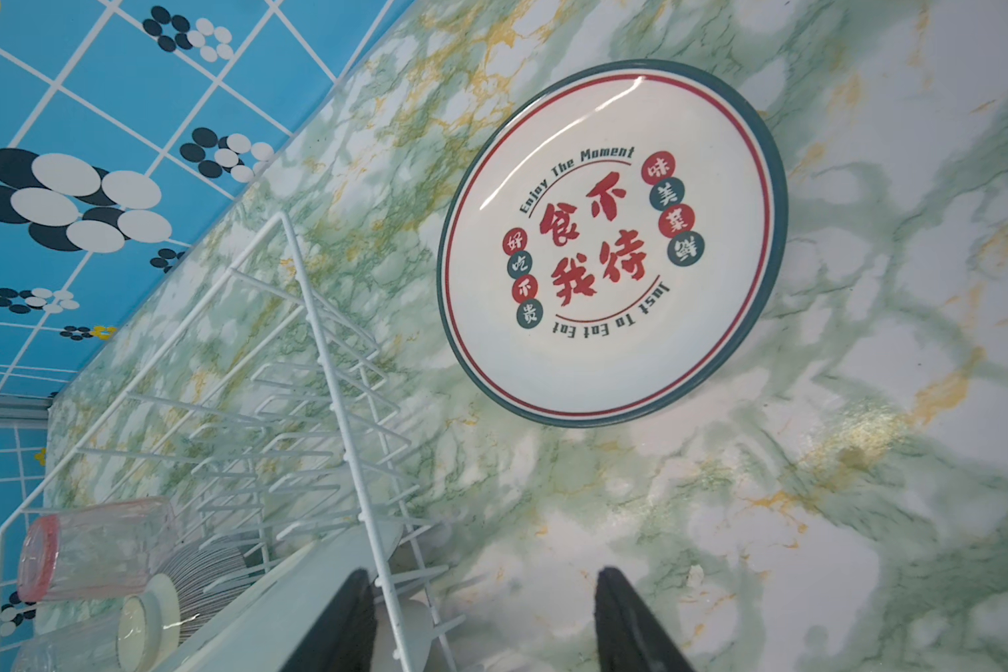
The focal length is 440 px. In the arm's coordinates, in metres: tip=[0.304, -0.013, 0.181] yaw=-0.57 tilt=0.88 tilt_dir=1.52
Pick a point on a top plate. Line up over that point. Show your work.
Top plate: pixel (616, 231)
Spot straight below the gripper: (643, 516)
Offset right in the picture ≈ 0.003 m
Offset up in the picture ≈ 0.147 m
Picture right, in the arm's axes = (cos(yaw), sin(yaw)) = (cos(-0.57), sin(-0.57)) = (0.842, -0.540)
Picture up, in the arm's axes = (-sin(yaw), cos(yaw)) = (0.540, 0.842)
Move = offset right × picture right + offset up × picture up = 0.003 × (0.842, -0.540) + 0.147 × (0.540, 0.842) = (0.082, 0.122) m
New position = tip + move = (0.304, -0.013) + (0.082, 0.122) = (0.386, 0.109) m
Length of the move = √(0.082² + 0.122²) = 0.147 m
Already lined up (within 0.02 m)? 0.147 ≥ 0.02, so no
